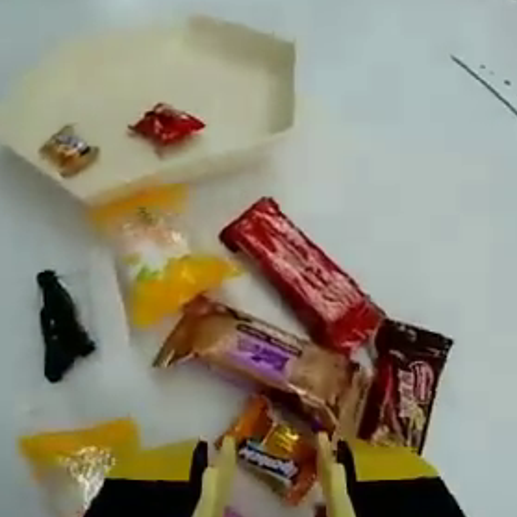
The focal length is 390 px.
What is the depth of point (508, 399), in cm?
16.6
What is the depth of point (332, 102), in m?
0.27
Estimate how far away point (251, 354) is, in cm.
14.8
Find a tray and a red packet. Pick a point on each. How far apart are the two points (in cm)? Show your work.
Tray: at (226, 73), depth ≈ 27.3 cm
Red packet: at (341, 317), depth ≈ 16.9 cm
Difference in the image plane ≈ 18.7 cm
Depth difference = 27.3 - 16.9 = 10.4 cm
Distance = √(difference in the image plane² + depth difference²) = √(18.7² + 10.4²) = 21.4 cm
